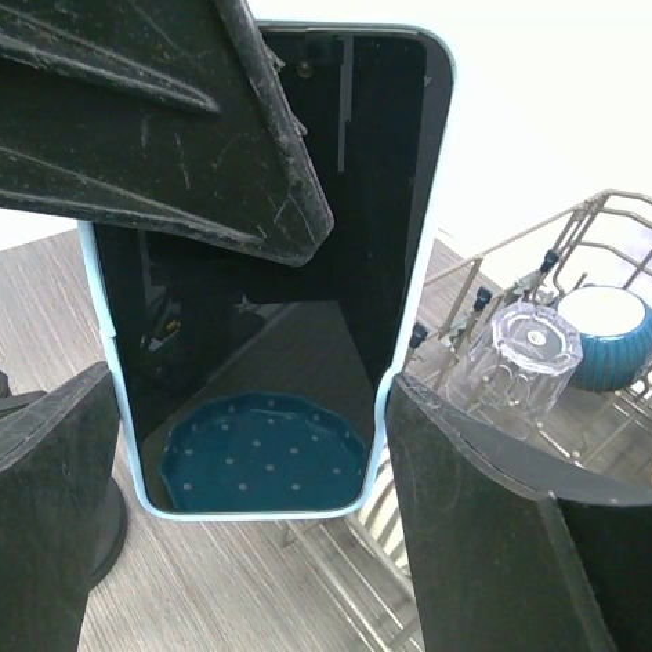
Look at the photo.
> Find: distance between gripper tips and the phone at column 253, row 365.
I estimate 0.8 centimetres.
